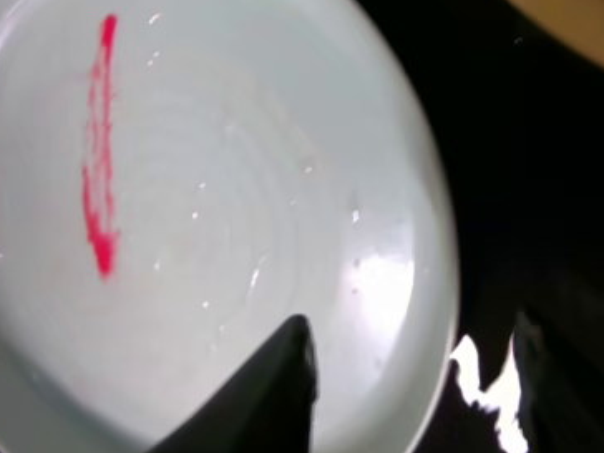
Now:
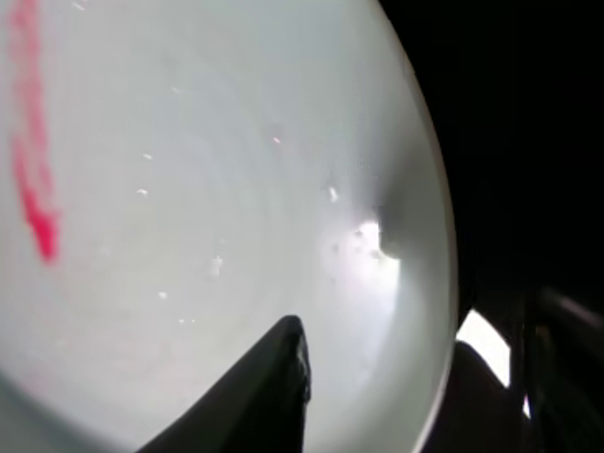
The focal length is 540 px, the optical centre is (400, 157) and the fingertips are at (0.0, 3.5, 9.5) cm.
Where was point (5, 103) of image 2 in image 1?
[80, 140]
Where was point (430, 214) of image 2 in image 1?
[438, 235]
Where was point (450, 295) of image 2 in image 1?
[454, 302]
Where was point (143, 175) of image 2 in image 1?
[195, 200]
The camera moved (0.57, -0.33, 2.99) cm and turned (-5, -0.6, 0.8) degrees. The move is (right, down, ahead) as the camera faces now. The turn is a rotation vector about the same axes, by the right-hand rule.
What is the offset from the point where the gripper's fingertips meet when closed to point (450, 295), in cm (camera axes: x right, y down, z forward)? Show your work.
Match in image 1: (454, 302)
Lens distortion: small
Without the rotation = (454, 302) rotated by (5, 0.6, -0.8) degrees = (460, 252)
Parallax in y = 252 − 295 = -43 px
Pixels from centre = 252 − 157 = 95 px
Depth = (focal length × move down − pixels from centre × move ahead) / parallax = (540 × (-0.33) − 95 × 2.99) / (-43) = (-178.2 − 284.05) / (-43) = -462.25 / (-43) = 10.8 cm
Right of the camera = (x − centre x) × depth / focal length = (450 − 400) × 10.8 / 540 = 1.0 cm
Down from the camera = (y − centre y) × depth / focal length = (295 − 157) × 10.8 / 540 = 2.8 cm
Offset = (right, down, depth) − fingertips = (1.0, 2.8, 10.8) − (0.0, 3.5, 9.5) = (1.0, -0.7, 1.3) cm
Would the fingertips close on that exact spot? maybe
